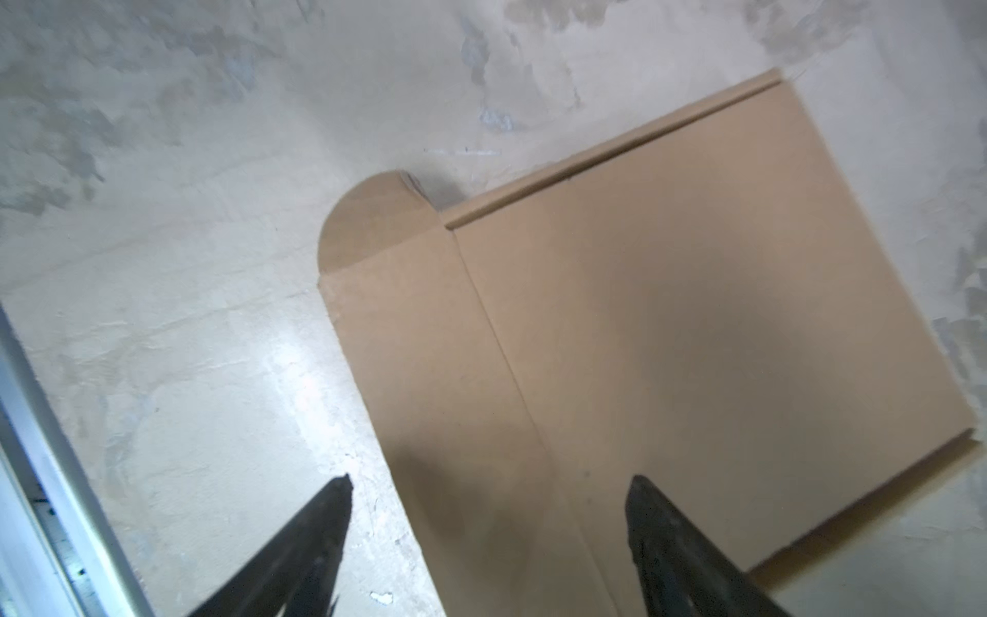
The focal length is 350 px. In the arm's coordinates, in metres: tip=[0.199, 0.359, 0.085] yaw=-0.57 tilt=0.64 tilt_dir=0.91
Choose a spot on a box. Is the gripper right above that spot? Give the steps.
Box: pixel (694, 320)
Going straight down, the gripper lands at: (479, 478)
Error right in the picture: about 0.078 m
Error up in the picture: about 0.049 m
Picture right, in the arm's axes = (cos(yaw), sin(yaw)) = (cos(-0.57), sin(-0.57)) = (0.842, -0.540)
Picture up, in the arm's axes = (-sin(yaw), cos(yaw)) = (0.540, 0.842)
Move = error right * picture right + error up * picture up = 0.078 * (0.842, -0.540) + 0.049 * (0.540, 0.842) = (0.092, -0.001) m
Target = tip + move = (0.199, 0.359) + (0.092, -0.001) = (0.291, 0.358) m
Distance to move = sqrt(0.092^2 + (-0.001)^2) = 0.092 m
Lined up (within 0.02 m)? 0.092 >= 0.02, so no
